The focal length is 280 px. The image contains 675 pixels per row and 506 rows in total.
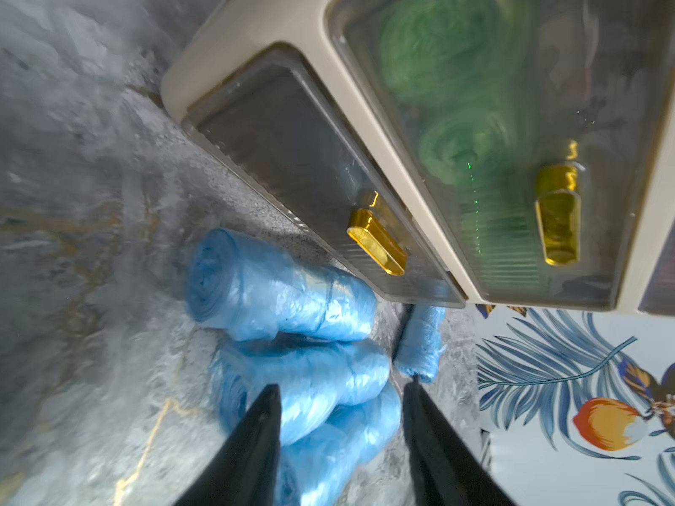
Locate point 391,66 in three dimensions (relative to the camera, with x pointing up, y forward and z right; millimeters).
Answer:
(50, 78, 15)

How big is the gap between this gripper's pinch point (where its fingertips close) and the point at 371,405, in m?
0.106

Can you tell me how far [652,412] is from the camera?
41.6cm

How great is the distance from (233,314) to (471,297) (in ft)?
0.517

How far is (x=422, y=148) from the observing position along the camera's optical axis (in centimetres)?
9.9

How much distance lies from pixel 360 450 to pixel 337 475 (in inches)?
0.96

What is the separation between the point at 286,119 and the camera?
0.098 meters

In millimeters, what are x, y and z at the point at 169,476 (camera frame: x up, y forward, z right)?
(-87, 123, -69)

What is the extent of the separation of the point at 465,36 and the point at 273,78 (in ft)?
0.177

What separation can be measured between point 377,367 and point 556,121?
0.481 ft

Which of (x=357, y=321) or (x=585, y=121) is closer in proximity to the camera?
(x=585, y=121)

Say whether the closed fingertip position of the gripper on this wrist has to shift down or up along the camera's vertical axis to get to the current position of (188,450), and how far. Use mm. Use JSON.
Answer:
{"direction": "down", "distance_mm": 34}

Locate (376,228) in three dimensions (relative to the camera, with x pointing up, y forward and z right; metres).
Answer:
(0.012, 0.139, 0.020)

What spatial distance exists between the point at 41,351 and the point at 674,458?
0.698 m

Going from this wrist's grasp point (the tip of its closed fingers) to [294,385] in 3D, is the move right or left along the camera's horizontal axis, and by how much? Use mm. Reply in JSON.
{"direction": "left", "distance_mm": 22}

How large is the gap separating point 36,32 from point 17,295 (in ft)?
0.263

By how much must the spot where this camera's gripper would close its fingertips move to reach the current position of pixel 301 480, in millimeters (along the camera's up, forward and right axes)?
(-50, 36, -19)

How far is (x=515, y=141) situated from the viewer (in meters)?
0.087

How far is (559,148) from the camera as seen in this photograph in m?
0.084

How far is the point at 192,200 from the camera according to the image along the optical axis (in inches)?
5.16

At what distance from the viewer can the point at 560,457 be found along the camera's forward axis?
0.493 m

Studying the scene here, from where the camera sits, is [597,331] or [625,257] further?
[597,331]

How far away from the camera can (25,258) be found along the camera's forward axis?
0.301 feet

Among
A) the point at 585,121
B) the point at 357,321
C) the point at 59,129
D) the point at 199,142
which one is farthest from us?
the point at 357,321

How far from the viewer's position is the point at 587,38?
0.201 feet

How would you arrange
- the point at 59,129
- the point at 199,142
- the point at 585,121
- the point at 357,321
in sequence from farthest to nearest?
the point at 357,321 → the point at 199,142 → the point at 59,129 → the point at 585,121

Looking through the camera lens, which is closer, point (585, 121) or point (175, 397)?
point (585, 121)
